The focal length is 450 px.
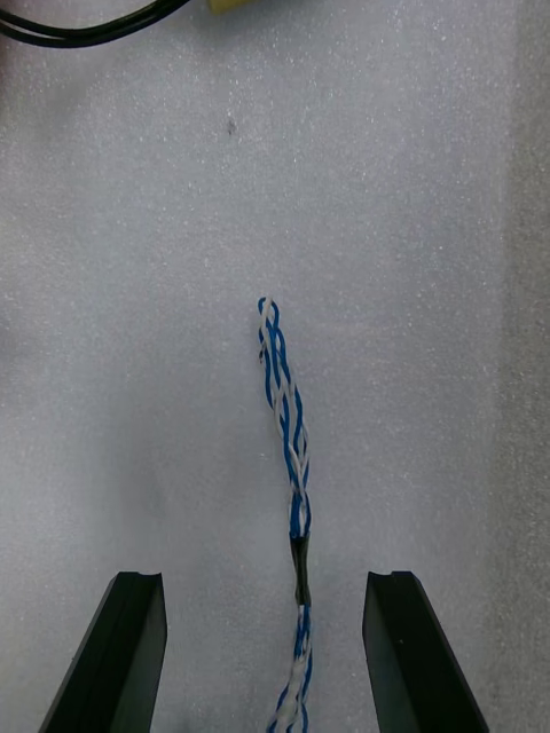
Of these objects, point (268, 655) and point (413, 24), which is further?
point (268, 655)

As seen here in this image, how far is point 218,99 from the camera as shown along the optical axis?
107 millimetres

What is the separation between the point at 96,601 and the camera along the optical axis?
0.127 m

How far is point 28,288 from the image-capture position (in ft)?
0.376

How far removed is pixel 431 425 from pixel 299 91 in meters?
0.089

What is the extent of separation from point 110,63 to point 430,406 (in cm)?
11.5

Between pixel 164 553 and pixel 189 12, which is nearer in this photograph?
pixel 189 12

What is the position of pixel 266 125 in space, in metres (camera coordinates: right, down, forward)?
(0.000, -0.058, 0.107)

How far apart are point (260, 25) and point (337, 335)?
7.5cm

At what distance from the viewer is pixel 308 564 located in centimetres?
12.4

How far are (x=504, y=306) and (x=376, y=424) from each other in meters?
0.044

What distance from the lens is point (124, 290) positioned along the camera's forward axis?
11.4 centimetres

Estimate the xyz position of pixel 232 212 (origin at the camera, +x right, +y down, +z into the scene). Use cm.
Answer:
(-0.8, -3.8, 11.1)

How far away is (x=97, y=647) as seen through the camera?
0.263 feet

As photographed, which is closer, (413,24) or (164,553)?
(413,24)

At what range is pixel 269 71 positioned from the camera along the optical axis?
105 mm

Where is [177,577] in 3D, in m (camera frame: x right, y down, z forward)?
(-0.024, 0.059, 0.125)

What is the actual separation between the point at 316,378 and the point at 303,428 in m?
0.014

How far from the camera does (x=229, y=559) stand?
0.406 feet

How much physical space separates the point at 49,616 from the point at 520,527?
13.4 cm

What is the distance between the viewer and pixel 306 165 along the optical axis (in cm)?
10.9
